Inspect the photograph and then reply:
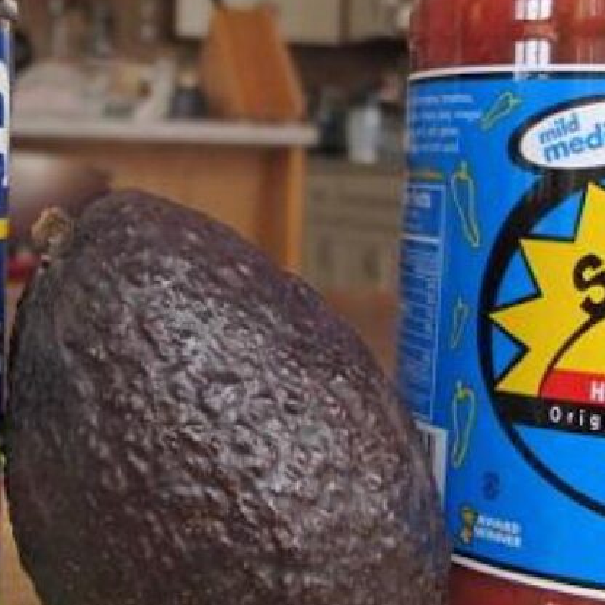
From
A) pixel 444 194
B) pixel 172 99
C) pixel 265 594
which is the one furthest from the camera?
pixel 172 99

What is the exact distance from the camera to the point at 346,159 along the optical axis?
4.74 m

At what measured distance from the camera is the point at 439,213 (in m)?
0.46

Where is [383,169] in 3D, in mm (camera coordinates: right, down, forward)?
(250, -414, 4424)

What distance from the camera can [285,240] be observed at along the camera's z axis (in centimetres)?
269

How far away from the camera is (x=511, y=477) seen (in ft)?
1.42

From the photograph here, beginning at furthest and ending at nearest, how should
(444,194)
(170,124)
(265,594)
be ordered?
(170,124)
(444,194)
(265,594)

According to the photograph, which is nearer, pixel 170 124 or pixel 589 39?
pixel 589 39

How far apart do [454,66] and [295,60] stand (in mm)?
5043

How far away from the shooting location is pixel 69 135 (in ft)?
8.97

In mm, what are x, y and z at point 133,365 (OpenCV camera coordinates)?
(-46, 17, 384)

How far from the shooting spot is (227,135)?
2727mm

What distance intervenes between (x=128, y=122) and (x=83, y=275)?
2383mm

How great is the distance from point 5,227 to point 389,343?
0.72 m

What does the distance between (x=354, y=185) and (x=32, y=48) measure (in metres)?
1.42

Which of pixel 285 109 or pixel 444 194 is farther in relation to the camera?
pixel 285 109

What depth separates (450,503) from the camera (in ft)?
1.49

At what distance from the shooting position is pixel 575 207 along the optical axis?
417 mm

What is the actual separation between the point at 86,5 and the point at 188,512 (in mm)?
5123

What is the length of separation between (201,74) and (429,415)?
9.62 ft

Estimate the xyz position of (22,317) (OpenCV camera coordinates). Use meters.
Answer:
(-0.08, 0.00, 0.41)

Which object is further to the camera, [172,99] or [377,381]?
[172,99]

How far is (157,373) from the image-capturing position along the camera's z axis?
0.38 metres
